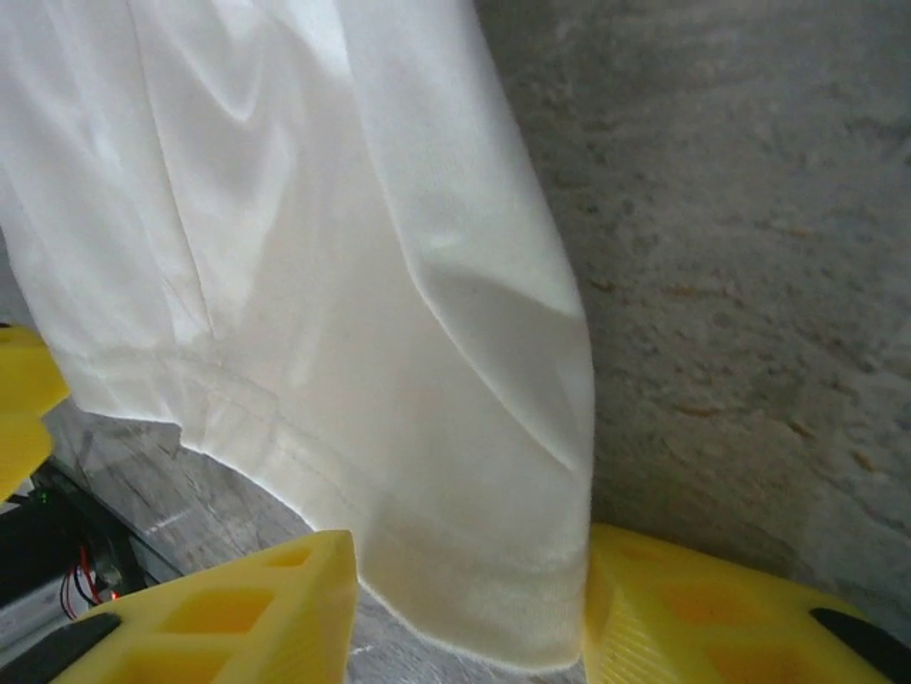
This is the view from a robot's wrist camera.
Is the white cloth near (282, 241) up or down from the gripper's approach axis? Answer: Up.
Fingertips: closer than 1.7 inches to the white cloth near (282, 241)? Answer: No.
